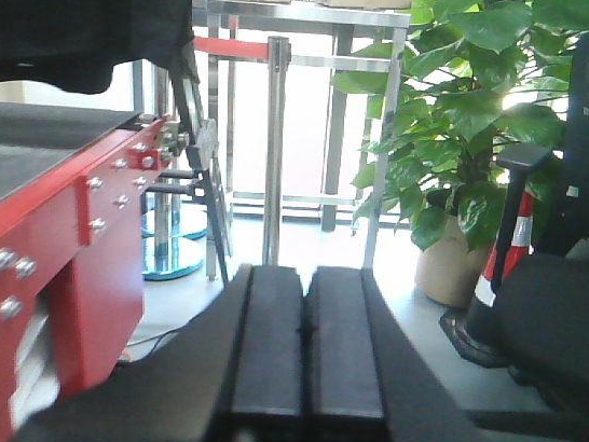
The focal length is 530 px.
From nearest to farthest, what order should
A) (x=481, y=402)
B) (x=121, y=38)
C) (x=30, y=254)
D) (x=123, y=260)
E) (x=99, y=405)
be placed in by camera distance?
(x=99, y=405), (x=30, y=254), (x=121, y=38), (x=123, y=260), (x=481, y=402)

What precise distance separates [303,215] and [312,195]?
0.206 m

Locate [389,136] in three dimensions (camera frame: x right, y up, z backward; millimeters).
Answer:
(305, 270, -1687)

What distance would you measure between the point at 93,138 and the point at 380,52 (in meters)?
1.128

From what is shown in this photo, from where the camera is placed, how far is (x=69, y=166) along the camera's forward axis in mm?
636

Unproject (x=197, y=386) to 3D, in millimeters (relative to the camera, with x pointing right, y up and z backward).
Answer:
(-13, -22, -74)

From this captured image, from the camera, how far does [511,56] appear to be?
1.388 m

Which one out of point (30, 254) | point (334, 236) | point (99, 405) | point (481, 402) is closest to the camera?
point (99, 405)

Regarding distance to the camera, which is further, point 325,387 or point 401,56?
point 401,56

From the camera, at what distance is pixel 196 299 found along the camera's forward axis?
1.840 meters

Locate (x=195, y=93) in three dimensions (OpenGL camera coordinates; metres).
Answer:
(-0.179, 0.233, -0.961)

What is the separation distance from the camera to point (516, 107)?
1.443 m

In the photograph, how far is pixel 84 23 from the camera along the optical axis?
0.667 m

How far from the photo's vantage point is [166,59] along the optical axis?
671mm

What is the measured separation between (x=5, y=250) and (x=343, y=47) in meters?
1.846

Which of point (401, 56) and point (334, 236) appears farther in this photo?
point (334, 236)

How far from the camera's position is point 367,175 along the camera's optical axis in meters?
1.797

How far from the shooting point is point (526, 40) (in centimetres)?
143.9

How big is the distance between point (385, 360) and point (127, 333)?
850 mm

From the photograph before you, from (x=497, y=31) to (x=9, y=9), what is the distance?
1.079m

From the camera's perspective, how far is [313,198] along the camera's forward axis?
231.3 cm

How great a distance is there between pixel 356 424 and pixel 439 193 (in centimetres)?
182.2

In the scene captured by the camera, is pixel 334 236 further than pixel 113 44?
Yes
